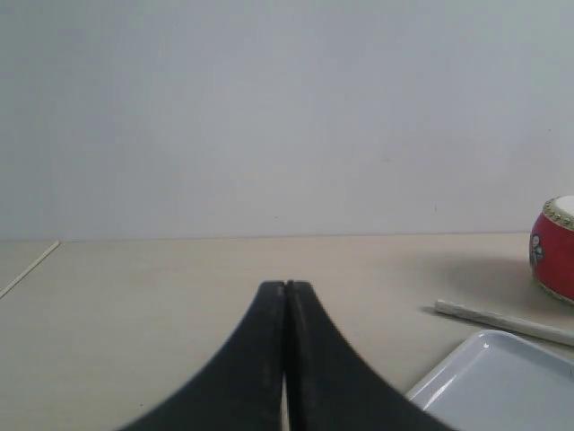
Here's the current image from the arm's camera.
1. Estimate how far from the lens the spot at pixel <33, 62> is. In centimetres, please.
Maybe 61.9cm.
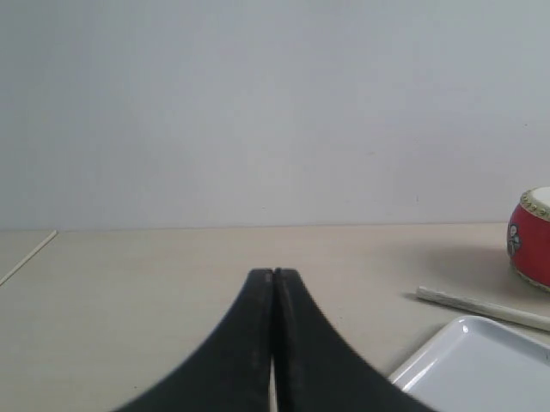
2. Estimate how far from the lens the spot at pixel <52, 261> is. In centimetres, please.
Maybe 63.1cm.
